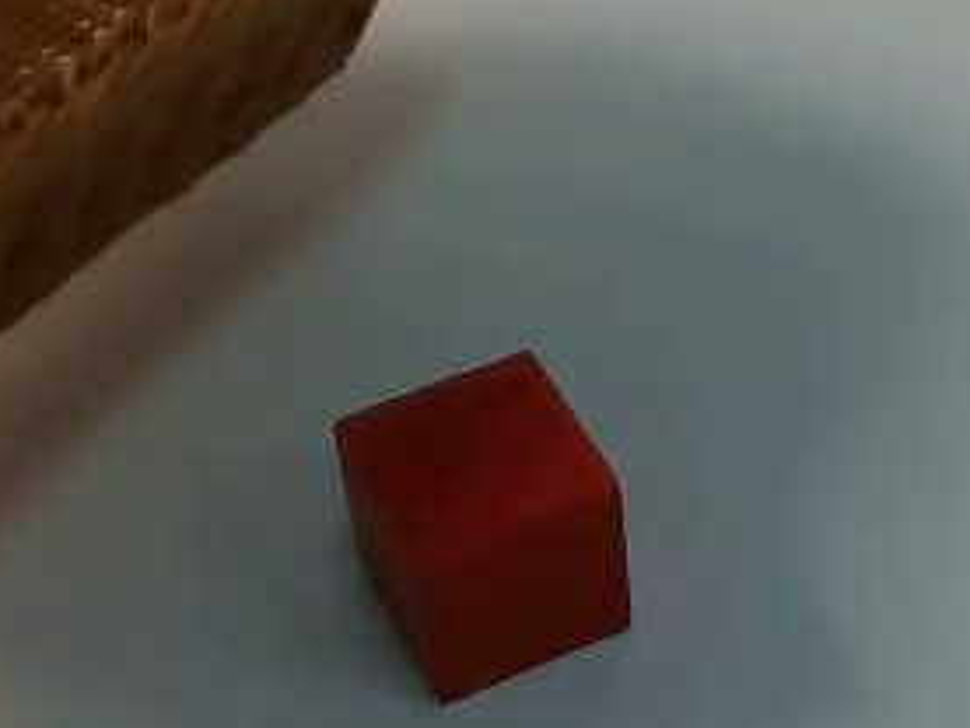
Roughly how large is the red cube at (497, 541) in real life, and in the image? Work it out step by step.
Real size ≈ 6.7 cm
Edge pixels: (435, 386), (544, 659)
Apparent size = √((544 - 435)² + (659 - 386)²) = 294 px
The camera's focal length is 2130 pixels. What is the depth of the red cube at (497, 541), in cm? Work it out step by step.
Distance = focal length × real size / apparent size = 2130 × 6.7 / 294 = 48.5 cm
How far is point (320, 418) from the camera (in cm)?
55.2
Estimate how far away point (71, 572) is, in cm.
51.6
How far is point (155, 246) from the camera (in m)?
0.596
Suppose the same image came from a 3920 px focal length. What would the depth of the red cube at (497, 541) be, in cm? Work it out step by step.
Distance = focal length × real size / apparent size = 3920 × 6.7 / 294 = 89.3 cm
